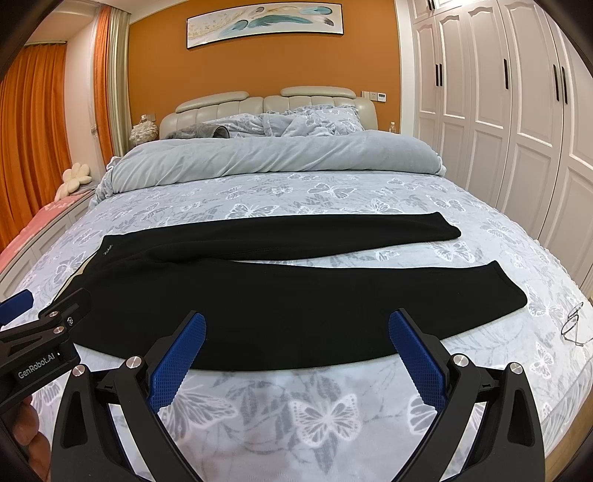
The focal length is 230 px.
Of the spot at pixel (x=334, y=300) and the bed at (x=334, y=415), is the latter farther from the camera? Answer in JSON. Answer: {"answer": false}
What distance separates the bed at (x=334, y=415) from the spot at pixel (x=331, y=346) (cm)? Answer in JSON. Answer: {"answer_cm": 8.4}
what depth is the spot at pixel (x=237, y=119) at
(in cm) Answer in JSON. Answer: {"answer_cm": 124.9}
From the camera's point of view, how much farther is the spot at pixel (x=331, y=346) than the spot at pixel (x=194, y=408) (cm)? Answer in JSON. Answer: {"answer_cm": 6.3}
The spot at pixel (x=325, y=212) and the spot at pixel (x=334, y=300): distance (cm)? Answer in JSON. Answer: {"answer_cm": 29.8}
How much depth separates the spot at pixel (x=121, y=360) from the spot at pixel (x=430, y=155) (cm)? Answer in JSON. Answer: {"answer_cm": 62.0}
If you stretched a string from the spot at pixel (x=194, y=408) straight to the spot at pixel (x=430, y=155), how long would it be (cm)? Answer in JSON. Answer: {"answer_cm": 111.9}
